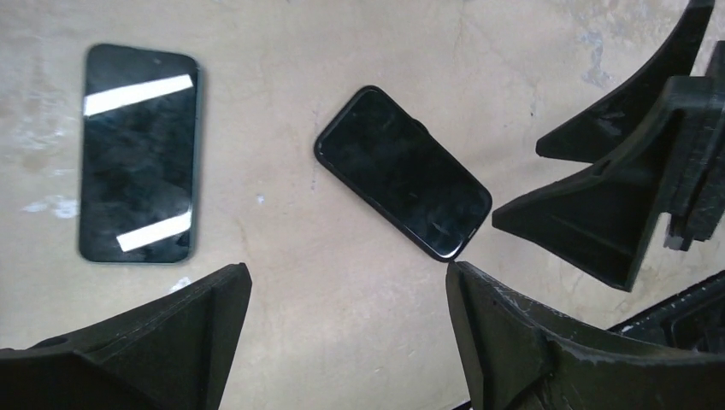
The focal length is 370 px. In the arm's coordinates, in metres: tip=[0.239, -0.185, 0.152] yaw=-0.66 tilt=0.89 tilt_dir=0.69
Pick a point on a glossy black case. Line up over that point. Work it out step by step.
Glossy black case: pixel (481, 196)
Going straight down, the gripper lands at: (307, 245)
Error right in the picture ≈ 0.146 m
Error up in the picture ≈ 0.041 m
Picture right, in the arm's axes = (cos(yaw), sin(yaw)) = (cos(-0.66), sin(-0.66)) = (0.790, -0.613)
Picture up, in the arm's axes = (-sin(yaw), cos(yaw)) = (0.613, 0.790)
Move = error right · picture right + error up · picture up = 0.146 · (0.790, -0.613) + 0.041 · (0.613, 0.790) = (0.140, -0.057) m
New position = tip + move = (0.239, -0.185) + (0.140, -0.057) = (0.379, -0.242) m
Distance to move = √(0.140² + (-0.057)²) = 0.151 m
Lined up before the move (within 0.02 m)? 0.151 ≥ 0.02, so no
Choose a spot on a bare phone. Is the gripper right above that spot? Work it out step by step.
Bare phone: pixel (142, 96)
Going straight down, the gripper lands at: (307, 245)
Error right in the picture ≈ -0.114 m
Error up in the picture ≈ 0.103 m
Picture right, in the arm's axes = (cos(yaw), sin(yaw)) = (cos(-0.66), sin(-0.66)) = (0.790, -0.613)
Picture up, in the arm's axes = (-sin(yaw), cos(yaw)) = (0.613, 0.790)
Move = error right · picture right + error up · picture up = -0.114 · (0.790, -0.613) + 0.103 · (0.613, 0.790) = (-0.027, 0.151) m
New position = tip + move = (0.239, -0.185) + (-0.027, 0.151) = (0.212, -0.034) m
Distance to move = √((-0.027)² + 0.151²) = 0.153 m
Lined up (within 0.02 m)? 0.153 ≥ 0.02, so no
